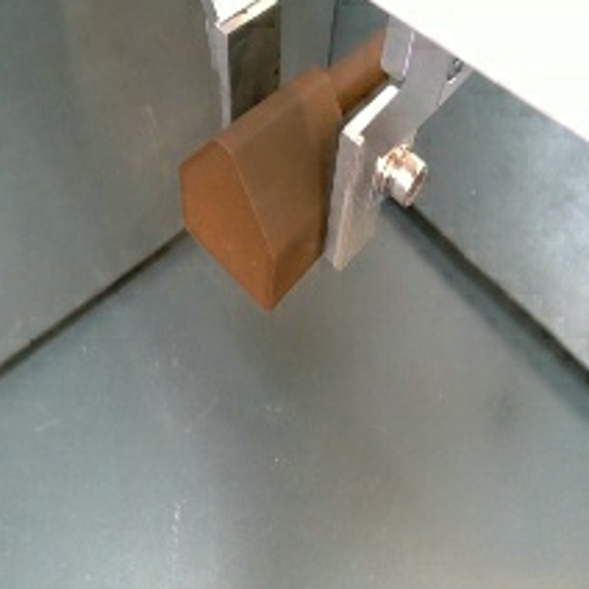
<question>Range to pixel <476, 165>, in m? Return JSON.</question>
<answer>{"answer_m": 0.236}</answer>
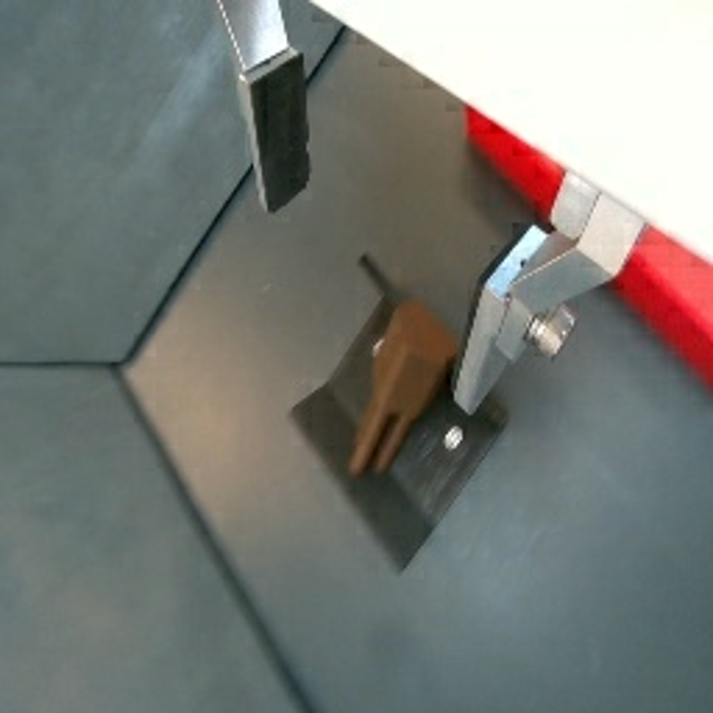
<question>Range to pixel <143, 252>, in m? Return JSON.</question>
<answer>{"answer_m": 0.407}</answer>
